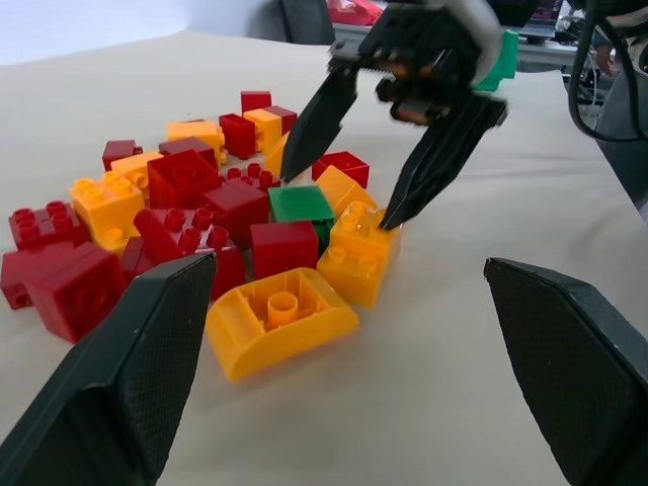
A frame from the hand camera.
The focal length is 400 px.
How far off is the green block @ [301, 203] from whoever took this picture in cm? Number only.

21.2

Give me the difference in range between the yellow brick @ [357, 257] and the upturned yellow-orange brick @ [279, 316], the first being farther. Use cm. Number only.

3.5

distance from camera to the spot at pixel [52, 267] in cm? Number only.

16.5

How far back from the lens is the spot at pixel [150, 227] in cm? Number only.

19.6

